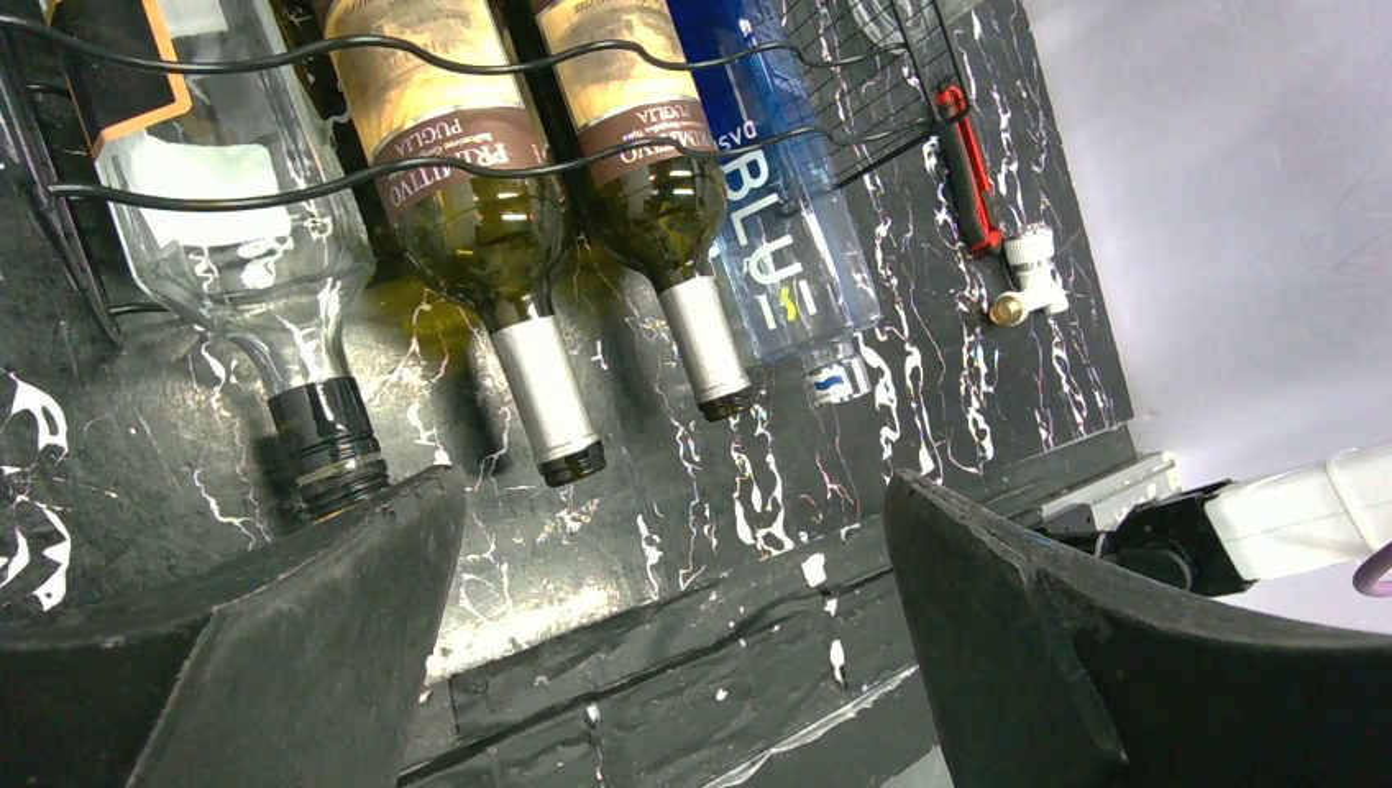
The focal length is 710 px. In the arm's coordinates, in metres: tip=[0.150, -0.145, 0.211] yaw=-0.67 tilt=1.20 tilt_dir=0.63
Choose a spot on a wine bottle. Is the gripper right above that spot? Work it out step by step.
Wine bottle: pixel (480, 225)
Where the gripper would land: (415, 531)
Gap right in the image: about -0.005 m (measured in the arm's xy plane; from this camera angle, the point appears right of the landing spot)
Gap up in the image: about 0.113 m
Image right, in the arm's axes = (cos(yaw), sin(yaw)) = (cos(-0.67), sin(-0.67)) = (0.784, -0.621)
Image up, in the arm's axes = (-sin(yaw), cos(yaw)) = (0.621, 0.784)
Move = gap right * image right + gap up * image up = -0.005 * (0.784, -0.621) + 0.113 * (0.621, 0.784) = (0.066, 0.092) m
New position = tip + move = (0.150, -0.145) + (0.066, 0.092) = (0.216, -0.053) m
Distance to move = sqrt(0.066^2 + 0.092^2) = 0.113 m
Lined up (within 0.02 m)? 0.113 >= 0.02, so no
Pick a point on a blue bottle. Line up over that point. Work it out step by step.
Blue bottle: pixel (790, 258)
Where the gripper would land: (415, 531)
Gap right in the image: about 0.160 m
Gap up in the image: about 0.144 m
Image right, in the arm's axes = (cos(yaw), sin(yaw)) = (cos(-0.67), sin(-0.67)) = (0.784, -0.621)
Image up, in the arm's axes = (-sin(yaw), cos(yaw)) = (0.621, 0.784)
Move = gap right * image right + gap up * image up = 0.160 * (0.784, -0.621) + 0.144 * (0.621, 0.784) = (0.215, 0.014) m
New position = tip + move = (0.150, -0.145) + (0.215, 0.014) = (0.365, -0.131) m
Distance to move = sqrt(0.215^2 + 0.014^2) = 0.215 m
Lined up to begin with (within 0.02 m)? 0.215 >= 0.02, so no
